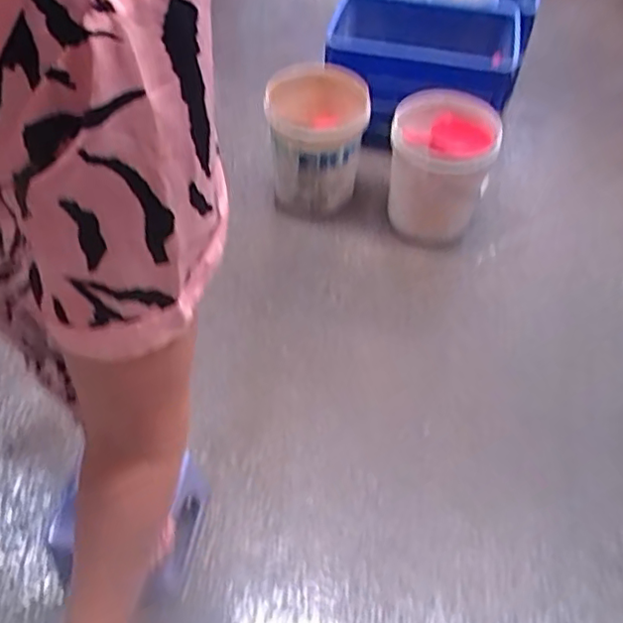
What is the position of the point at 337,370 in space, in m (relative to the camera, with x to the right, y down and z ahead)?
(0.069, 0.156, 1.600)

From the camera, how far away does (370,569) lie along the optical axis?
129.8cm

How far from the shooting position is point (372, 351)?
5.472ft

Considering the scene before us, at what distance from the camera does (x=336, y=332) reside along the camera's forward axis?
5.498 feet

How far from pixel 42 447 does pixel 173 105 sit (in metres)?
1.417

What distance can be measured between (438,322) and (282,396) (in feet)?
1.625

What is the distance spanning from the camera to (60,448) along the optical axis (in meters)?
1.437

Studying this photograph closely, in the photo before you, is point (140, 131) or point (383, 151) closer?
point (140, 131)

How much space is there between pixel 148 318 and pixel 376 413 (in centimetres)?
133.5

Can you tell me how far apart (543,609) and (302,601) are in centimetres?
51.5

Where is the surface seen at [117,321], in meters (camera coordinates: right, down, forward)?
(-0.089, 0.005, 0.277)

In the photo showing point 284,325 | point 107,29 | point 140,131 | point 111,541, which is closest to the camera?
point 107,29

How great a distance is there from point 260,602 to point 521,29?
1770 mm

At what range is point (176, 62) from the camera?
0.199 metres

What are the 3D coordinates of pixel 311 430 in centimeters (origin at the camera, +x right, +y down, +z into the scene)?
(0.1, 29.6, 151.4)

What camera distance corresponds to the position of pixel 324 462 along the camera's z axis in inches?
57.68

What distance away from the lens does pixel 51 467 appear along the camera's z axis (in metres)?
1.411

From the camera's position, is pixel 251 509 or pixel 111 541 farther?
pixel 251 509

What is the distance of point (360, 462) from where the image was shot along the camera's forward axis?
1453 millimetres

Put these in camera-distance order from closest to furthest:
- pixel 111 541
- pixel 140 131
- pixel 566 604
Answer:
pixel 140 131, pixel 111 541, pixel 566 604

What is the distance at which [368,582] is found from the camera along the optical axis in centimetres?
127.3

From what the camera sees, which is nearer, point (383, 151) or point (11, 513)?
point (11, 513)

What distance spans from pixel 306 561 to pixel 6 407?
0.822 meters
